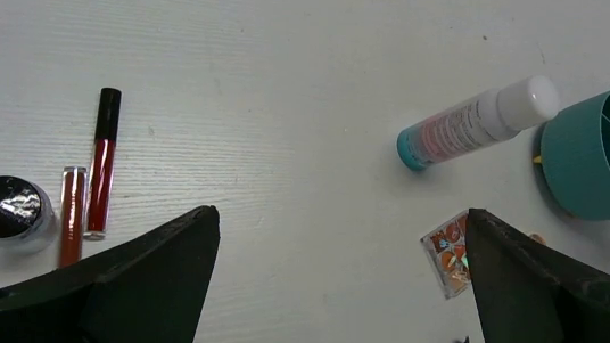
Operator: Can you tell me if the white bottle is right or left of the red lip gloss tube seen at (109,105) in this shot?
A. right
B. left
Robot: A. right
Operator: Would a 400 mm advance along the gripper axis leave the fingertips short of the level of the white bottle?
A. No
B. Yes
Robot: A. No
Operator: Does a 94 mm forward stroke of the gripper carry the fingertips past the red lip gloss tube?
A. No
B. Yes
Robot: A. No
